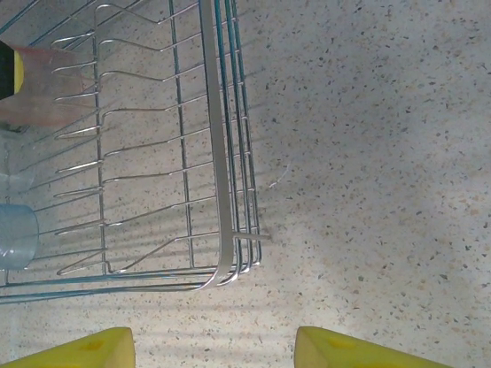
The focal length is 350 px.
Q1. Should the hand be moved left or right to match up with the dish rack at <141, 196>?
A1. left

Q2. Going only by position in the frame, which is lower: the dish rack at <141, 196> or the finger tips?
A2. the finger tips

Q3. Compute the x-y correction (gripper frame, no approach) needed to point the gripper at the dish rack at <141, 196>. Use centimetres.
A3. 7.4 cm left; 7.2 cm down

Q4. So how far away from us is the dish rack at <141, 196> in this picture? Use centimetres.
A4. 36.8 cm

